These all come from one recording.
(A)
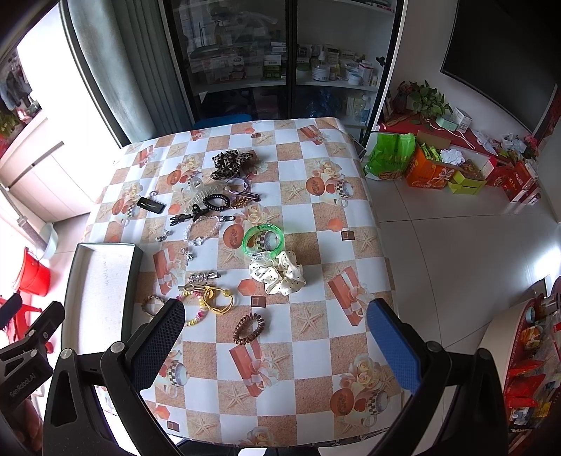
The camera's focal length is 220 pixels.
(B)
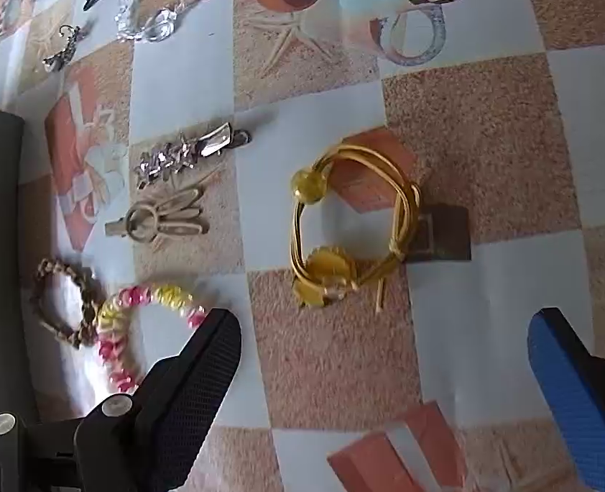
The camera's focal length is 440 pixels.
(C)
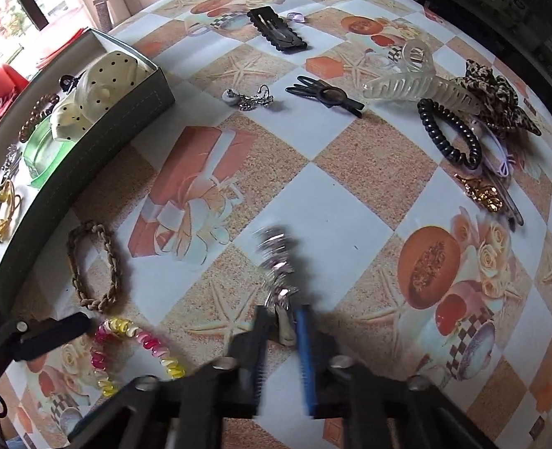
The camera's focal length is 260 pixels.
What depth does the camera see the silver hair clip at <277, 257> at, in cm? ~13.4 centimeters
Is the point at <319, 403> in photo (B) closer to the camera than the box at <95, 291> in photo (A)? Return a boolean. True
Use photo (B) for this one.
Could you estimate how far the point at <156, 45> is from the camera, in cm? ~20.3 centimeters
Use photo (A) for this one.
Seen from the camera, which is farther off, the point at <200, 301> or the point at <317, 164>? The point at <317, 164>
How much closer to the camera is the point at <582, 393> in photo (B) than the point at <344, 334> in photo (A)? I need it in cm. 25.4 centimeters
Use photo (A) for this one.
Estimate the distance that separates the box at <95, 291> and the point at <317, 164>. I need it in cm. ~60.4 centimeters
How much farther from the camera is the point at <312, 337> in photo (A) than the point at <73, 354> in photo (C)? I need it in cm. 21.1 centimeters
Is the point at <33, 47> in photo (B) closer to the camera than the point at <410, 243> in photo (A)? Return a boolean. True
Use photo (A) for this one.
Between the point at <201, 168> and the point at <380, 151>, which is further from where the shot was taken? The point at <380, 151>
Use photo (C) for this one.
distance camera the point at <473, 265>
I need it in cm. ~12.9 centimeters
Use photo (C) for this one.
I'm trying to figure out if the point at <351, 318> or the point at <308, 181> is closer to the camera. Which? The point at <351, 318>
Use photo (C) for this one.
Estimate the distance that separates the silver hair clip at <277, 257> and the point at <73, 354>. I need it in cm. ~15.9 centimeters
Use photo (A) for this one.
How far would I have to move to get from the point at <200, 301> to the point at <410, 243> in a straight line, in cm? ~109.9 centimeters
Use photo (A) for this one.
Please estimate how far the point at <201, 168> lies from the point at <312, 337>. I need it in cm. ~45.8 centimeters
